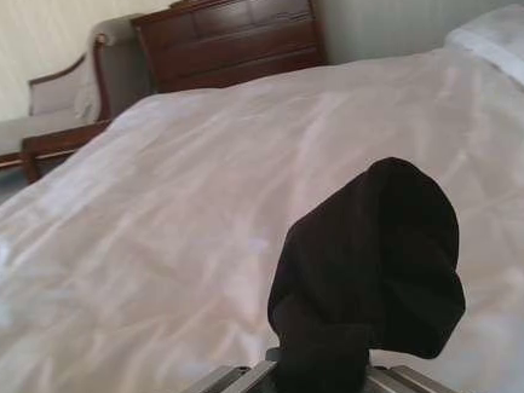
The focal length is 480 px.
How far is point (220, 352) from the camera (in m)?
0.441
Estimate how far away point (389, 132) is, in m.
0.790
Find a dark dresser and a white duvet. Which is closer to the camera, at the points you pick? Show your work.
Dark dresser: at (242, 33), depth: about 284.9 cm
White duvet: at (115, 281), depth: about 59.7 cm
Compare the depths: 59.7 < 284.9
Closer: white duvet
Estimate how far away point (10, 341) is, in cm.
52.5
